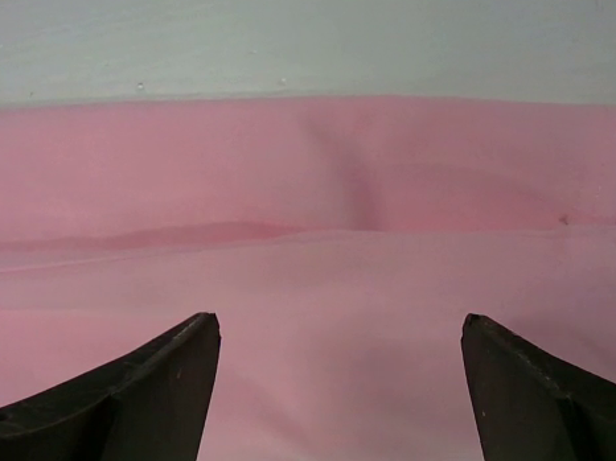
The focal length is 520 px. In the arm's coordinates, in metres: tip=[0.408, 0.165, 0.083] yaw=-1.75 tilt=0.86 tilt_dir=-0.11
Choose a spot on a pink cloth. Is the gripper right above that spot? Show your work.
Pink cloth: at (340, 227)
Going straight down, the gripper lands at: (355, 299)
Offset right in the image ≈ -0.007 m
Offset up in the image ≈ 0.032 m
Image right, in the arm's axes = (cos(yaw), sin(yaw)) = (cos(-1.75), sin(-1.75)) = (-0.178, -0.984)
Image up, in the arm's axes = (-sin(yaw), cos(yaw)) = (0.984, -0.178)
Move = offset right × image right + offset up × image up = -0.007 × (-0.178, -0.984) + 0.032 × (0.984, -0.178) = (0.033, 0.001) m
Target = tip + move = (0.408, 0.165) + (0.033, 0.001) = (0.441, 0.166) m
Length of the move = √(0.033² + 0.001²) = 0.033 m
Lined up (within 0.02 m)? 0.033 ≥ 0.02, so no
